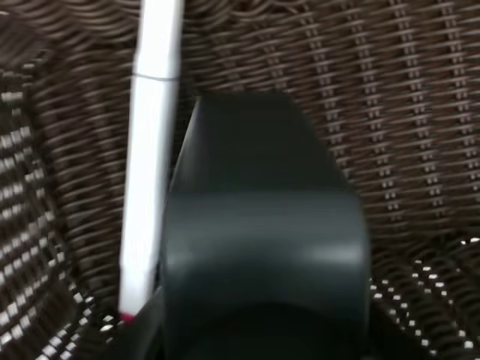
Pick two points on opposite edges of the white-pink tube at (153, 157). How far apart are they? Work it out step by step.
Physical span ≈ 1.9 cm
Endpoints: (127, 155), (169, 159)
Apparent span = √((169 − 127)² + (159 − 155)²) = 42 px
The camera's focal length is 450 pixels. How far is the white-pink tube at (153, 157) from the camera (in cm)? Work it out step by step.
Depth = focal length × physical span / apparent span = 450 × 1.9 / 42 = 20.4 cm
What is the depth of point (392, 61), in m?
0.224
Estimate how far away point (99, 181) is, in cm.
23.2
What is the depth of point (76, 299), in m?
0.229
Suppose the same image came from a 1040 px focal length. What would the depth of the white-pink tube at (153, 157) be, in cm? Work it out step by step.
Depth = focal length × physical span / apparent span = 1040 × 1.9 / 42 = 47.0 cm
